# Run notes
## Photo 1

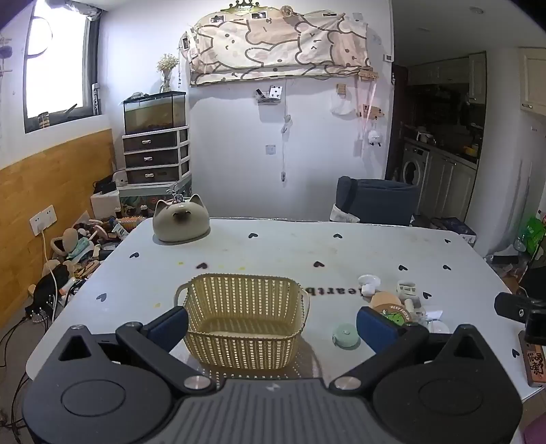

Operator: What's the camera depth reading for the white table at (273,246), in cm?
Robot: Its depth is about 72.5 cm.
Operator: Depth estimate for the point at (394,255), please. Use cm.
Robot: It's roughly 69.4 cm from the lens.
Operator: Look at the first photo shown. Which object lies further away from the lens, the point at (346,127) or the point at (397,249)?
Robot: I'd go with the point at (346,127).
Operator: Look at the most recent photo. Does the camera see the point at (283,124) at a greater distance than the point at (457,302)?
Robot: yes
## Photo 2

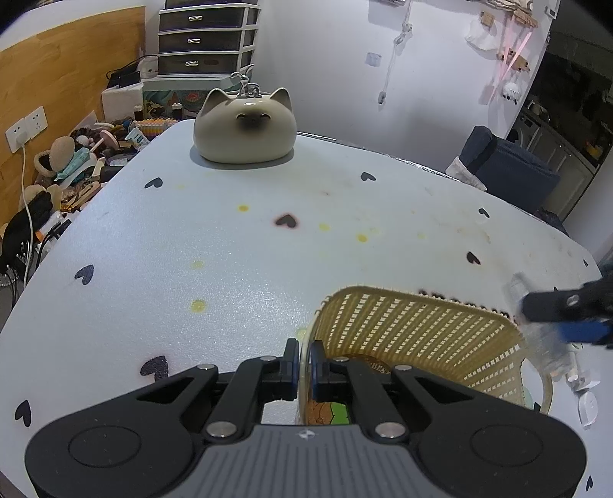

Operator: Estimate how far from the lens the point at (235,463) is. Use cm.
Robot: 4.7 cm or so.
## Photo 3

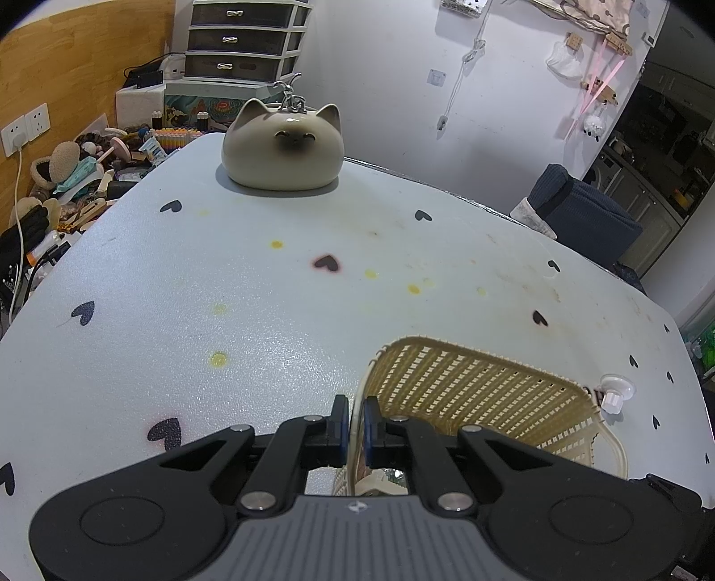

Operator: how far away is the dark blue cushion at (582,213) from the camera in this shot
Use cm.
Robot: It's roughly 70.6 cm from the lens.
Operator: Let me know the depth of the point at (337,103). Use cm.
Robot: Close to 101.5 cm.
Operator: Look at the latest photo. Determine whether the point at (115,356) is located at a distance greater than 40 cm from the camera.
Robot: no
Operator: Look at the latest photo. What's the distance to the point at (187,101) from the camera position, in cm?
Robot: The depth is 75.1 cm.
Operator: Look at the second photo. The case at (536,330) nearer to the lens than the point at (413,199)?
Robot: yes
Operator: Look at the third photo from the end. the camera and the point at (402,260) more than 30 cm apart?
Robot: yes
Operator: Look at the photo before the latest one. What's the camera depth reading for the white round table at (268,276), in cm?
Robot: Looks like 31.8 cm.
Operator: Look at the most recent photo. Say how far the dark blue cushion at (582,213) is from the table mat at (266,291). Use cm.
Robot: My estimate is 83.4 cm.
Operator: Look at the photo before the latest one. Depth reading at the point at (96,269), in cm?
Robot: 28.0 cm.
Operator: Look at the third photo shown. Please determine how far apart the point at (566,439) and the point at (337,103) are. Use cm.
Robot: Approximately 122.4 cm.
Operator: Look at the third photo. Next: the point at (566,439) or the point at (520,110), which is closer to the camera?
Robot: The point at (566,439), by the look of it.
